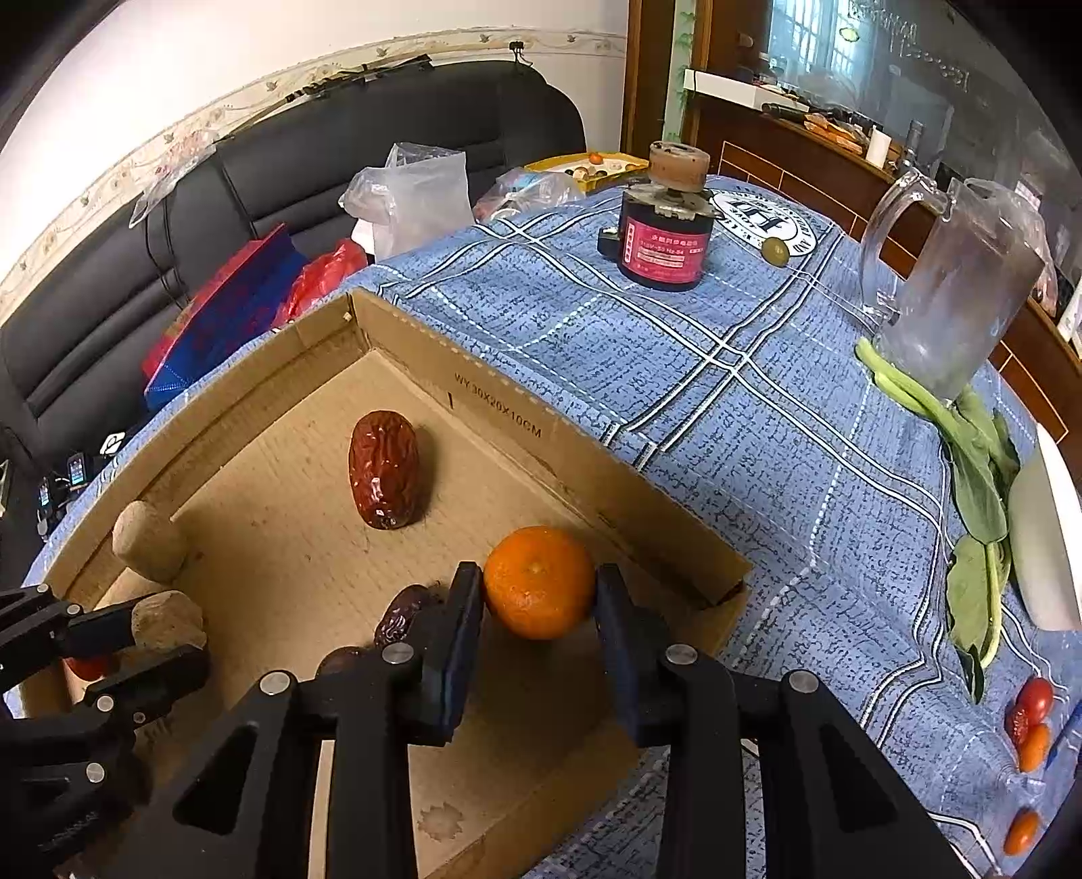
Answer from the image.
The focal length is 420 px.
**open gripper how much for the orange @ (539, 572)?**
31 mm

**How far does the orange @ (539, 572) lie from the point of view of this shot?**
108 mm

